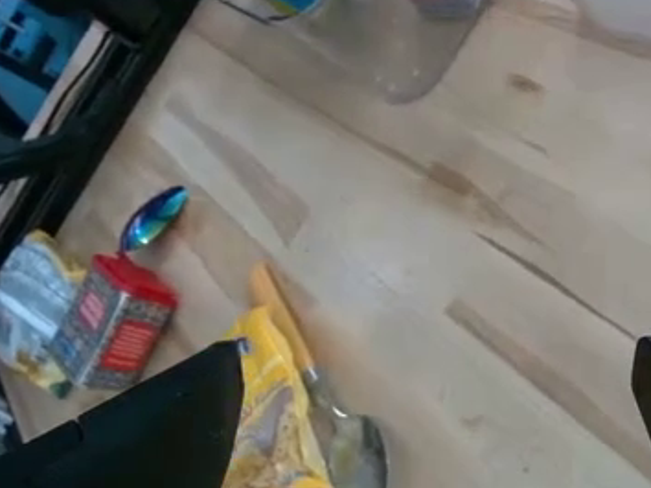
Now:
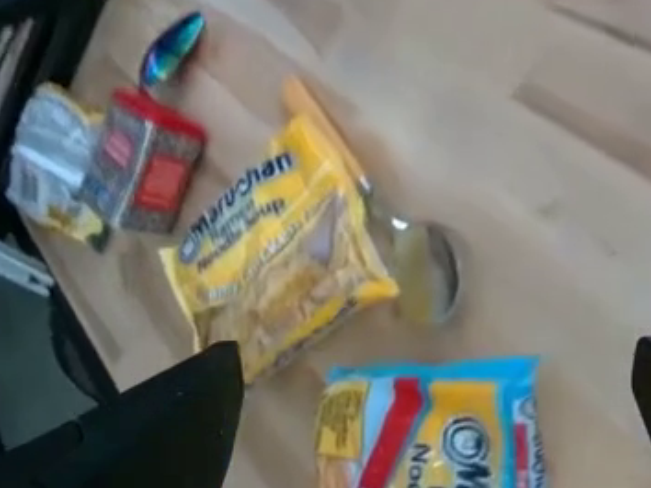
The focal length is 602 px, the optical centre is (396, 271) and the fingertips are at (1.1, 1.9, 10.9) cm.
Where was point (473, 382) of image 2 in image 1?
out of view
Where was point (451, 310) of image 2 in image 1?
out of view
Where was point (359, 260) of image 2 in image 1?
[298, 455]
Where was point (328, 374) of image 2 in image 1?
out of view
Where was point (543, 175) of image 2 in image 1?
[468, 387]
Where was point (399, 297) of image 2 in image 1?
out of view
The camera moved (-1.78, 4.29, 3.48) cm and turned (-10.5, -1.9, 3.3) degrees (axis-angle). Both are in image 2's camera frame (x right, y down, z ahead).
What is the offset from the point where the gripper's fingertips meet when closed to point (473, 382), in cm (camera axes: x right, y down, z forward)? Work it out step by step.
Match in image 1: out of view, so can't triangulate
Depth ≈ 24.2 cm
Right of the camera = (x - centre x) * depth / focal length = (473 - 396) * 24.2 / 602 = 3.1 cm
Down from the camera = (y - centre y) * depth / focal length = (382 - 271) * 24.2 / 602 = 4.5 cm
Offset = (right, down, depth) - fingertips = (3.1, 4.5, 24.2) - (1.1, 1.9, 10.9) = (2.0, 2.6, 13.3) cm
If I closed now, would that point be between the fingertips? no
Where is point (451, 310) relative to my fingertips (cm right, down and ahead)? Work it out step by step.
Match in image 1: out of view, so can't triangulate
Depth ≈ 27.1 cm
Right of the camera = (x - centre x) * depth / focal length = (451 - 396) * 27.1 / 602 = 2.5 cm
Down from the camera = (y - centre y) * depth / focal length = (310 - 271) * 27.1 / 602 = 1.8 cm
Offset = (right, down, depth) - fingertips = (2.5, 1.8, 27.1) - (1.1, 1.9, 10.9) = (1.4, -0.1, 16.2) cm
If I closed now, would that point be between the fingertips? no
